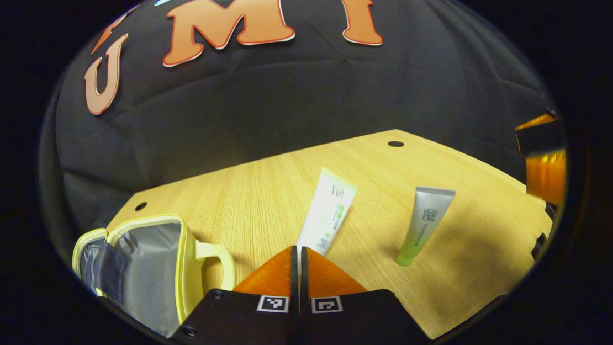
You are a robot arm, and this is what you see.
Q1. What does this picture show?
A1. It shows my gripper over a light wooden table with two squeeze tubes and an open yellow-trimmed case on it, in front of a dark cloth backdrop.

Q2. please estimate depth for the small green-capped tube at pixel (425, 222)
(Unit: cm) Reply in plain English.
A2. In camera coordinates, the small green-capped tube at pixel (425, 222) has a depth of 13.5 cm.

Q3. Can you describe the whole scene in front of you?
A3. My gripper, with orange fingers and black-and-white markers, reaches over a light wood-coloured table. A white tube and a grey and green tube are on the table, with an open pale yellow case with a grey lining to the left. Behind the table hangs a dark, creased cloth with large orange letters on it.

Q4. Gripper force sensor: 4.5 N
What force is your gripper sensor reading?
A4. My gripper force sensor reads 4.5 N.

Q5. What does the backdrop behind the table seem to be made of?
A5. It seems to be made of dark fabric.

